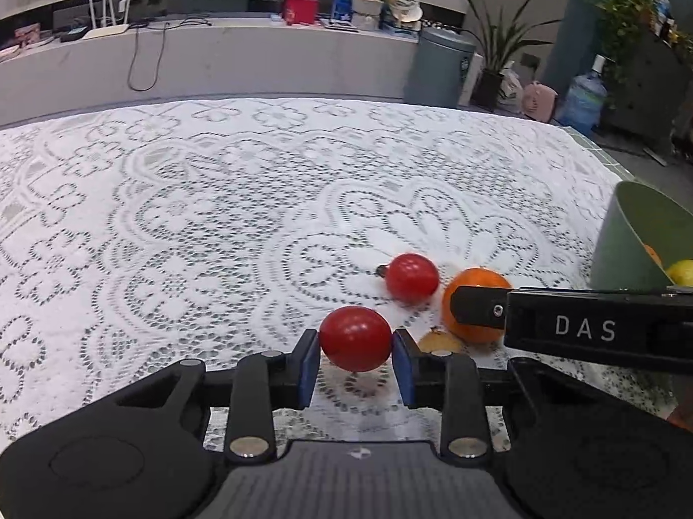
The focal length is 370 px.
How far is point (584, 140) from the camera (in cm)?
60.4
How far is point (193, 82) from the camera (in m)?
1.34
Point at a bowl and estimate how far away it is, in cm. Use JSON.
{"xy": [642, 215], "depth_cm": 27.5}
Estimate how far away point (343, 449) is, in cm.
6.0
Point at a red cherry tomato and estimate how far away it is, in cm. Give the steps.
Pixel: (353, 334)
Edges: (355, 305), (355, 371)
Size in pixels = 371 − 305 = 66 px
Real size ≈ 2.7 cm
Distance = focal length × real size / size in pixels = 370 × 2.7 / 66 = 15.1 cm
